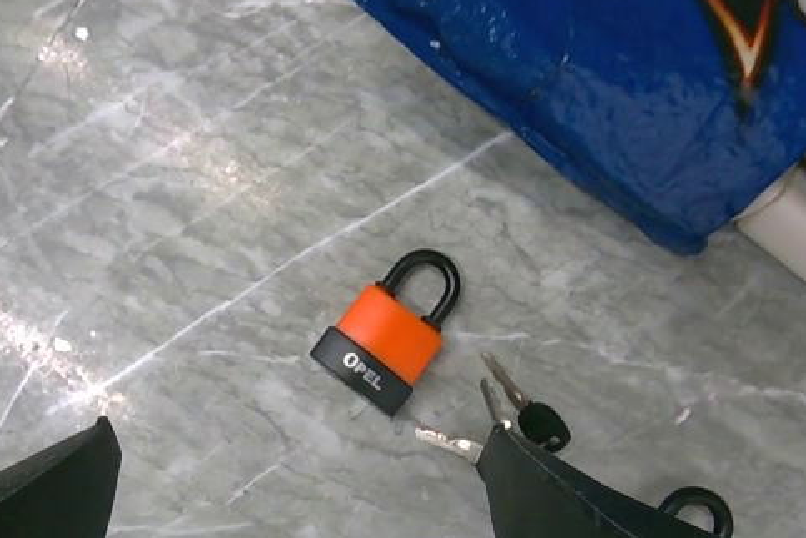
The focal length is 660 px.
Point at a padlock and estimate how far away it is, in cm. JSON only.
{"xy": [380, 348], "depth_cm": 28.1}
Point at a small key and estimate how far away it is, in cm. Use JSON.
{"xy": [543, 425], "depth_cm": 29.0}
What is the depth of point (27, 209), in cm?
30.1
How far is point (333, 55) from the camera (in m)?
0.30
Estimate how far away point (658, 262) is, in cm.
30.1
